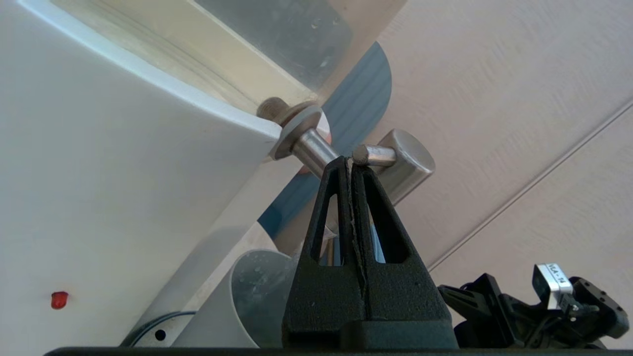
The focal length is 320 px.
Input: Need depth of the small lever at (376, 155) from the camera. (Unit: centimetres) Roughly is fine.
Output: Approximately 13 centimetres.
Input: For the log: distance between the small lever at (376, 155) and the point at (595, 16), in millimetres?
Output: The distance is about 977 millimetres.
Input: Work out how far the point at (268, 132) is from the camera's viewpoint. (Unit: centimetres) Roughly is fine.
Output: About 13 centimetres from the camera.
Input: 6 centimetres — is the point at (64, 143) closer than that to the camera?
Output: no
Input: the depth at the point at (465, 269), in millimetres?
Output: Looks like 1013 millimetres.
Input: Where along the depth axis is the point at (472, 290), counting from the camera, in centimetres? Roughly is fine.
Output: The depth is 42 centimetres.
